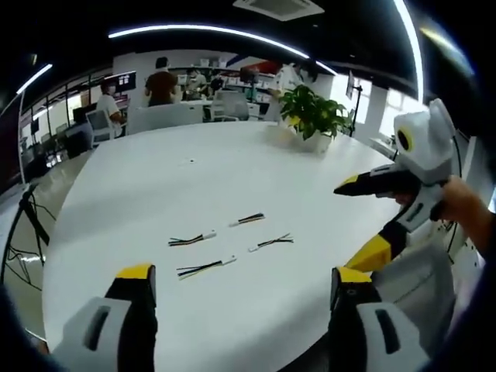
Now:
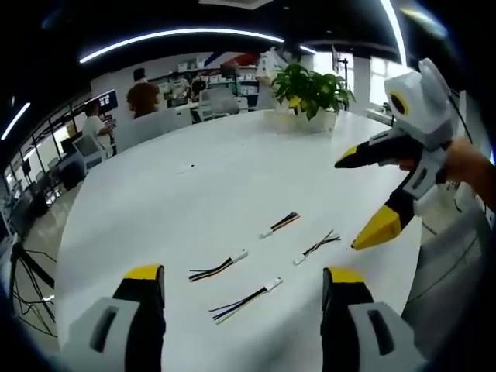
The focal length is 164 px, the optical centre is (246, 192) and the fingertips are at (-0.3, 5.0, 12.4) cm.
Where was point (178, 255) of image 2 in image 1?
[163, 226]
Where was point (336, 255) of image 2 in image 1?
[286, 252]
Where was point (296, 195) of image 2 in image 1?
[270, 201]
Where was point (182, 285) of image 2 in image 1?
[161, 247]
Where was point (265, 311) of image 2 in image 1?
[217, 278]
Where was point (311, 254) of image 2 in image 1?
[264, 247]
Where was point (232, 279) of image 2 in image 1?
[199, 250]
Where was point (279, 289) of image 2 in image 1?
[231, 265]
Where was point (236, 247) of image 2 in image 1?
[208, 227]
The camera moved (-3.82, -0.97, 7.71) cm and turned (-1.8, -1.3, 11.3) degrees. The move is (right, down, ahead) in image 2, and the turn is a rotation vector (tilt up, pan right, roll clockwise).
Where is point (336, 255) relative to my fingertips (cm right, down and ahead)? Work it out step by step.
Match in image 1: (286, 252)
Lens distortion: too large to triangulate
Depth ≈ 21.2 cm
Right of the camera ≈ 13.9 cm
Down from the camera ≈ 9.6 cm
Offset = (right, down, depth) − fingertips = (13.9, 9.6, 21.2) − (-0.3, 5.0, 12.4) = (14.2, 4.6, 8.8) cm
If I closed now, would that point be between the fingertips? no
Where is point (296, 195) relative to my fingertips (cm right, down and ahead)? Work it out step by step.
Match in image 1: (270, 201)
Lens distortion: too large to triangulate
Depth ≈ 33.4 cm
Right of the camera ≈ 10.5 cm
Down from the camera ≈ 0.6 cm
Offset = (right, down, depth) − fingertips = (10.5, 0.6, 33.4) − (-0.3, 5.0, 12.4) = (10.8, -4.4, 21.0) cm
If I closed now, would that point be between the fingertips? no
